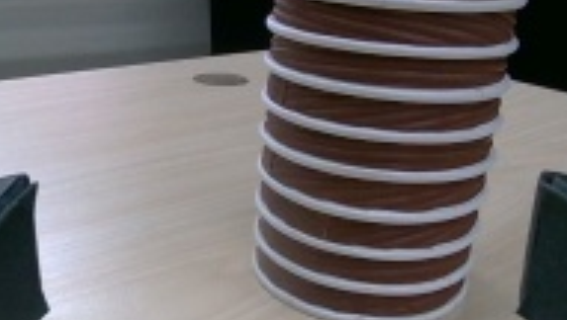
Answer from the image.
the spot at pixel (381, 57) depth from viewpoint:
0.203 m
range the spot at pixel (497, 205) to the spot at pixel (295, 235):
0.156 m
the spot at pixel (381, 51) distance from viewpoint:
0.199 m
